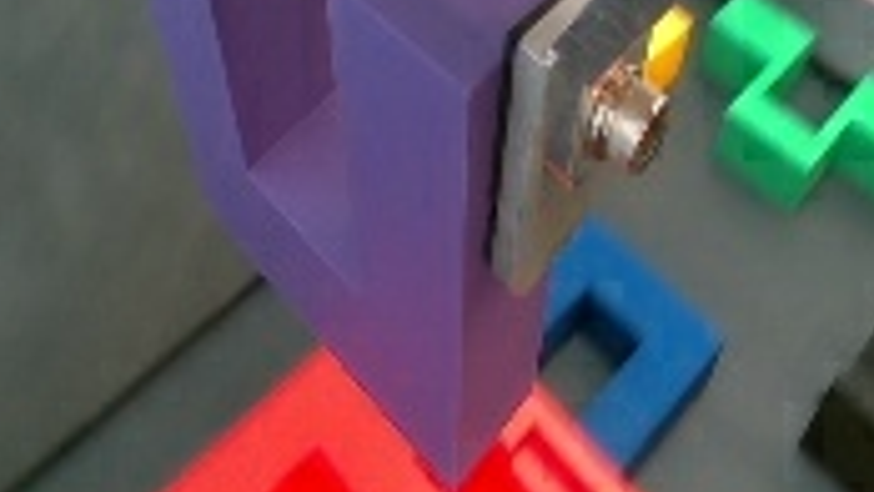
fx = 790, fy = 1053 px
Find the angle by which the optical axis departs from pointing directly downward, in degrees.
44

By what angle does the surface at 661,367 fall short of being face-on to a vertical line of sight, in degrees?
1

